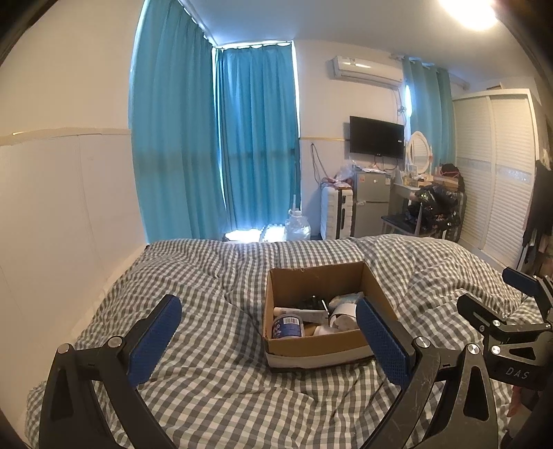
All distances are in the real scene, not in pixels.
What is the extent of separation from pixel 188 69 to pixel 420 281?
2059mm

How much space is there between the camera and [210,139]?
6.727 ft

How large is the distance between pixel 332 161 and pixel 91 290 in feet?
7.961

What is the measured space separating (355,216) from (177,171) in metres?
1.712

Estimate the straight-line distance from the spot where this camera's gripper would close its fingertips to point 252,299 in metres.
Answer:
0.383

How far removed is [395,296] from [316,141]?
216.8 centimetres

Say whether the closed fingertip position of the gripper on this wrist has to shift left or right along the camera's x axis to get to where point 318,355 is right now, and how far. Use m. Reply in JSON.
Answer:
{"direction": "right", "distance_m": 0.080}

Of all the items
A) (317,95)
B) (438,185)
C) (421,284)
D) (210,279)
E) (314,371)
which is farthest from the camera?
(317,95)

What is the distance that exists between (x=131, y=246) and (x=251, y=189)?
6.041 feet

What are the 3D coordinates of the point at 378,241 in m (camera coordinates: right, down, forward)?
(0.363, 0.015, 0.632)

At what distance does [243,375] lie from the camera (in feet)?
0.874

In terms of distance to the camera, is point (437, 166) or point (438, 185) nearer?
point (438, 185)

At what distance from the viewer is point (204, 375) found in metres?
0.246

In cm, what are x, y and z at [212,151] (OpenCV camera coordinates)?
(-60.3, -91.4, 211.3)

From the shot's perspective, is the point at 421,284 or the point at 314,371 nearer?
the point at 314,371

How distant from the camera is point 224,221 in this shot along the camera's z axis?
8.036 feet

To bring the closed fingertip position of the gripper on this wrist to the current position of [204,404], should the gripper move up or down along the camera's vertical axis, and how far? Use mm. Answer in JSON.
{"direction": "down", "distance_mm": 175}

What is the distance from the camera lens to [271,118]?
2183mm

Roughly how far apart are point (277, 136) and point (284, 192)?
2.220 feet

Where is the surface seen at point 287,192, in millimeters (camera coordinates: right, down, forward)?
(231, -522, 2500)

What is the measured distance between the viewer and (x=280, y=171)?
2.413 meters

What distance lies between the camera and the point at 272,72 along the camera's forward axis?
1964 mm

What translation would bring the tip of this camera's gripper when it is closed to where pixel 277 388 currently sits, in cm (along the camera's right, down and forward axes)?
(1.3, 19.7, 13.4)

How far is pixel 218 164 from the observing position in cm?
231.1

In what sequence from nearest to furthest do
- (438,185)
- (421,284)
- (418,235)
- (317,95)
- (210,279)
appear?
(421,284), (210,279), (438,185), (418,235), (317,95)

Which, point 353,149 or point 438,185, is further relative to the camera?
point 353,149

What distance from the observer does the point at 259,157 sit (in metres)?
2.352
